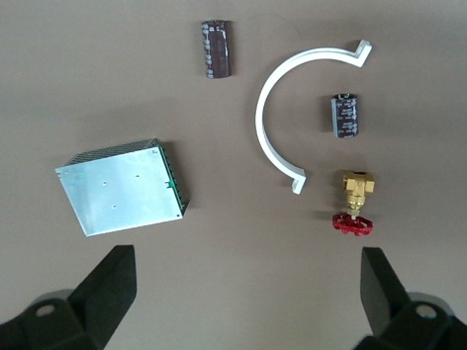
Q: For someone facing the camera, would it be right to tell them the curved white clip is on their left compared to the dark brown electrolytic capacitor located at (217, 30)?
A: yes
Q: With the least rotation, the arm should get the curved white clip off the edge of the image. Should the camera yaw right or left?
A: left
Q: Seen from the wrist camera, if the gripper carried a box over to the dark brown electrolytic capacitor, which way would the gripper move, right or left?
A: left
